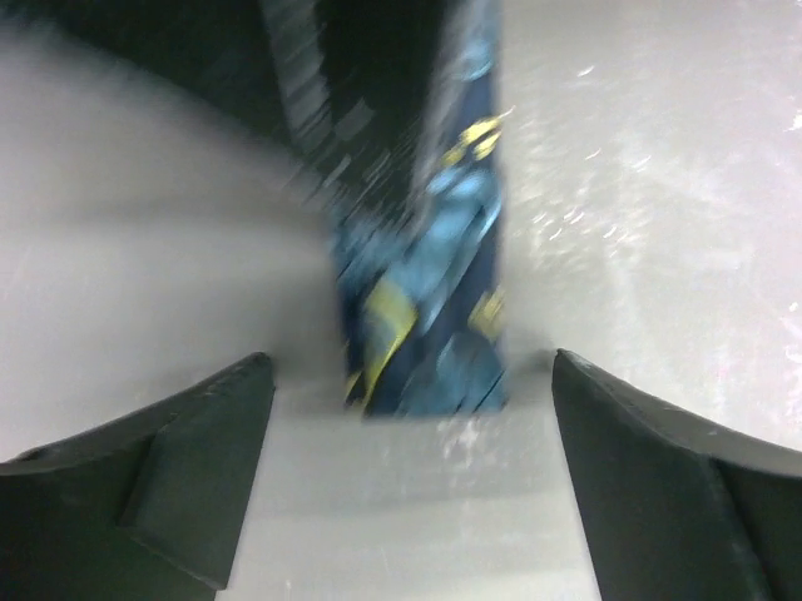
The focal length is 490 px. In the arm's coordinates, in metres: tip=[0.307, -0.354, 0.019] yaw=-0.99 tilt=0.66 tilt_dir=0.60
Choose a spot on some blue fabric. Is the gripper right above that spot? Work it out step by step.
Blue fabric: at (421, 299)
Spot straight below the gripper: (410, 360)
Offset right in the picture: about 0.004 m
Offset up in the picture: about 0.026 m
Picture right, in the arm's axes = (cos(yaw), sin(yaw)) = (cos(-0.99), sin(-0.99)) = (0.549, -0.836)
Picture up, in the arm's axes = (-sin(yaw), cos(yaw)) = (0.836, 0.549)
Move = offset right * picture right + offset up * picture up = 0.004 * (0.549, -0.836) + 0.026 * (0.836, 0.549) = (0.024, 0.011) m
Goal = tip + move = (0.307, -0.354) + (0.024, 0.011) = (0.331, -0.343) m
Length of the move = sqrt(0.024^2 + 0.011^2) = 0.026 m
Lined up (within 0.02 m)? 0.026 >= 0.02, so no
